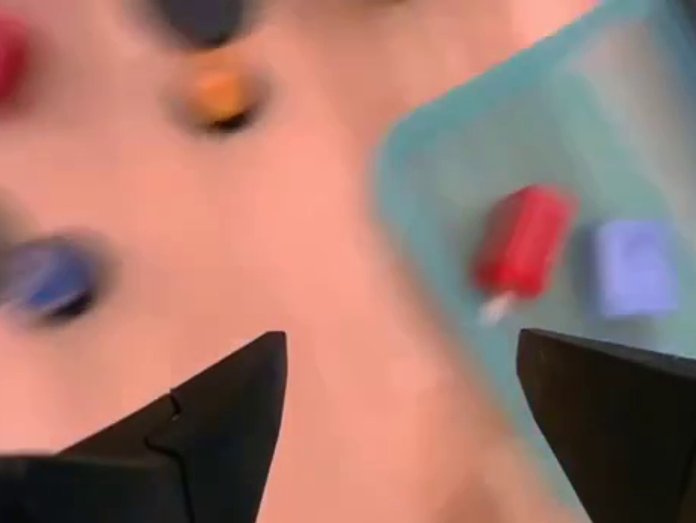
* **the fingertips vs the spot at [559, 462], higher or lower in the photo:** higher
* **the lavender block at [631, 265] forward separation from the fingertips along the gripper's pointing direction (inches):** 7
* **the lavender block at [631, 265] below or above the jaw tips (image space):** above
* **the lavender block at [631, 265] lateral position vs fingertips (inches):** right: 6
